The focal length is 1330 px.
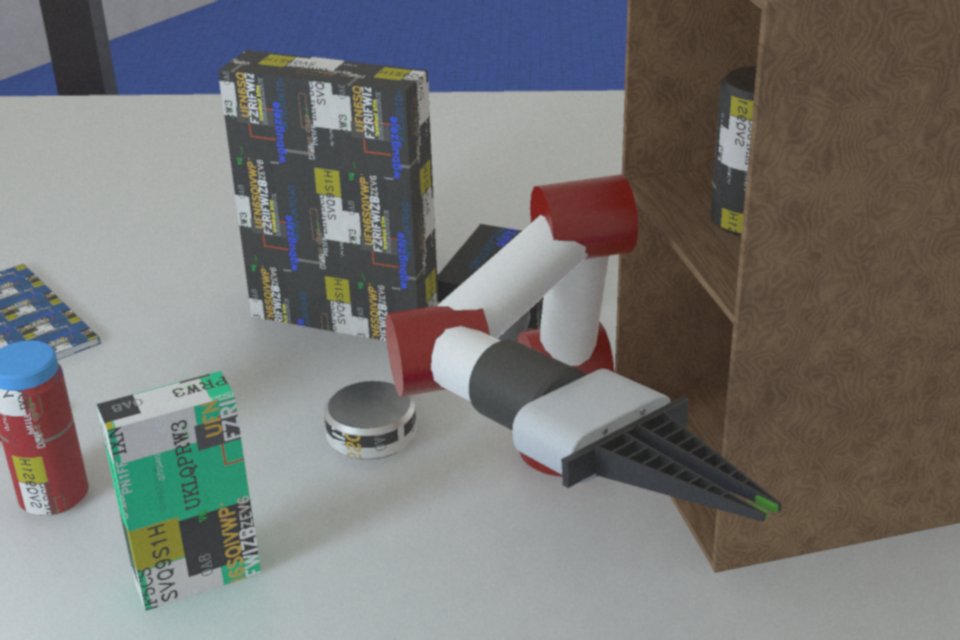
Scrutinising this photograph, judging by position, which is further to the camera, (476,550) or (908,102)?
(476,550)

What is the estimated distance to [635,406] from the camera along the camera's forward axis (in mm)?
868

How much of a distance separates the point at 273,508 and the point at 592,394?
0.396 m

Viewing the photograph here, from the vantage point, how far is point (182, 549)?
104.9 cm

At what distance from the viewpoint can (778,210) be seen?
0.916 meters

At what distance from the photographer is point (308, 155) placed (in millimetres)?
1306

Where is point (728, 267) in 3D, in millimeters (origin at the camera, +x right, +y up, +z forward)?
(191, 40, 1023)

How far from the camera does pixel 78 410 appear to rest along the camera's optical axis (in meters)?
1.300

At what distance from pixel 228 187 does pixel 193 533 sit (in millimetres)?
755

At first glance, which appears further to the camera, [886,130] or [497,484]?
[497,484]

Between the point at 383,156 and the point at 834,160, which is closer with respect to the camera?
the point at 834,160

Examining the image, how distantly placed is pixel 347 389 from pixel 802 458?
1.433 ft

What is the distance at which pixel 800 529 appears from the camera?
1084mm

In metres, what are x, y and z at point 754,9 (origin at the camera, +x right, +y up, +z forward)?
(0.227, 0.257, 1.103)

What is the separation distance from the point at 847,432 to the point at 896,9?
1.120 feet

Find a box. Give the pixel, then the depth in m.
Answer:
(181,488), 1.021 m

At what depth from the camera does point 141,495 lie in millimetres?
1007

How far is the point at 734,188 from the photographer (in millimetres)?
1044
